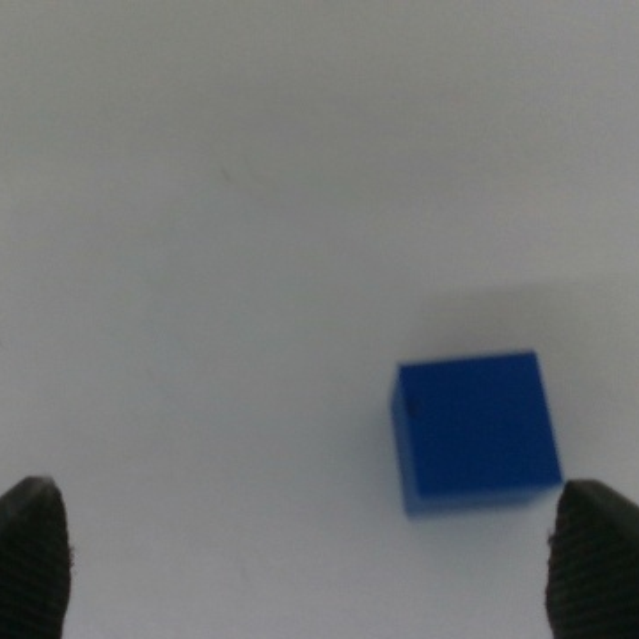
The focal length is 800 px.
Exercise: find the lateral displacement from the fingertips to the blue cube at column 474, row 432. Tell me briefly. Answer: Best guess: 6.6 cm to the right.
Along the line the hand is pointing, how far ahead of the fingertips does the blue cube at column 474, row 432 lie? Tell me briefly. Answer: Estimated 15.4 cm.
